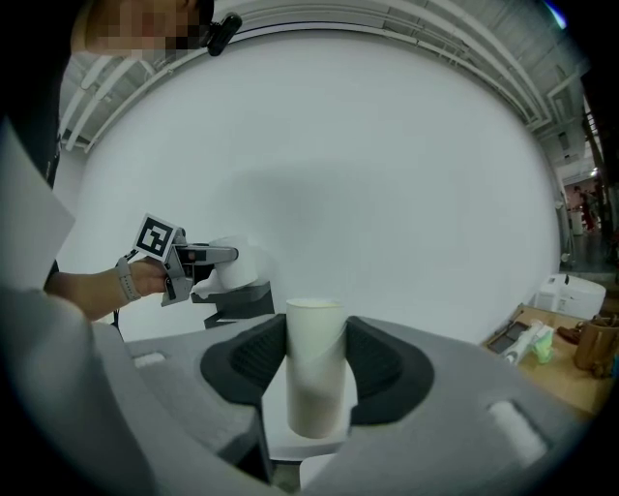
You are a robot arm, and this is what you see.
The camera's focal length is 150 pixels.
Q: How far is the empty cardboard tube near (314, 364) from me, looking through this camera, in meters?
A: roughly 0.095 m
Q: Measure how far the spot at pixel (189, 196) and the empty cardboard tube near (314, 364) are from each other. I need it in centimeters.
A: roughly 52.8 cm
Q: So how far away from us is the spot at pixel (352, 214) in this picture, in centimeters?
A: roughly 35.2 cm
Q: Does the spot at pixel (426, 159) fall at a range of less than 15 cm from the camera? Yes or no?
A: no
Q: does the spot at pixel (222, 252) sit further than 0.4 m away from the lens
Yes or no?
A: no
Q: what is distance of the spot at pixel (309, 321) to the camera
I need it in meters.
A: roughly 0.097 m
